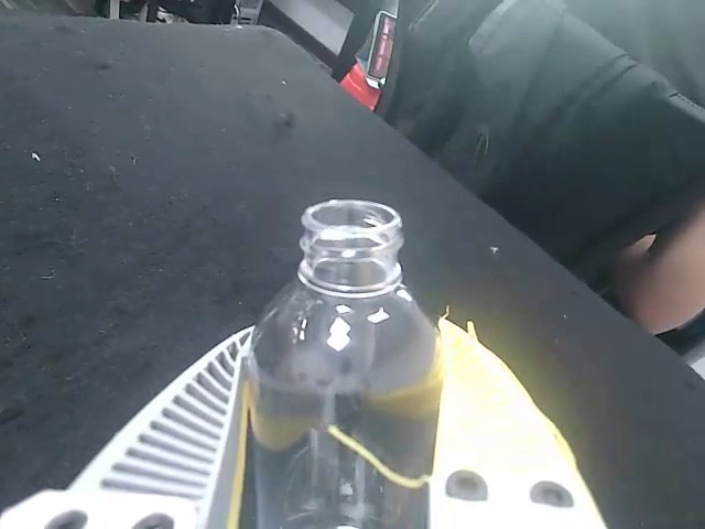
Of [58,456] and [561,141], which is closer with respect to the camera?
[58,456]

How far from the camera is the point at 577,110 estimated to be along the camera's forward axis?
0.526m

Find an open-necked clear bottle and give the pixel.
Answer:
(343, 376)

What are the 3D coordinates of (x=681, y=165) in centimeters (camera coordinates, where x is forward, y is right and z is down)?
(52.8, 35.9, -9.7)

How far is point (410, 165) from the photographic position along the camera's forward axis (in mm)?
443

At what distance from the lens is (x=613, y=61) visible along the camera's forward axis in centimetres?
49.6

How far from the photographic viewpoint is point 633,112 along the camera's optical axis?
50.8 centimetres

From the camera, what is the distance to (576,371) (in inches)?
13.27

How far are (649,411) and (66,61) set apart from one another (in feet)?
1.528

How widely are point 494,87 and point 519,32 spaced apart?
60 millimetres

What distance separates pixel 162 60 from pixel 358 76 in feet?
3.427

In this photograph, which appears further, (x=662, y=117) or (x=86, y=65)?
(x=662, y=117)

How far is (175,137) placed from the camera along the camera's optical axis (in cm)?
33.8

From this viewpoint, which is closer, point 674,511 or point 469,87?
point 674,511

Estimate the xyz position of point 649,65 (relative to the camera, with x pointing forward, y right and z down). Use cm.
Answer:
(54.4, 33.6, -20.9)

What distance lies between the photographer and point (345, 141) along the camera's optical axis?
0.425 m

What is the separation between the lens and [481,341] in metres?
0.319

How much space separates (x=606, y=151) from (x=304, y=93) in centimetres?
33.1
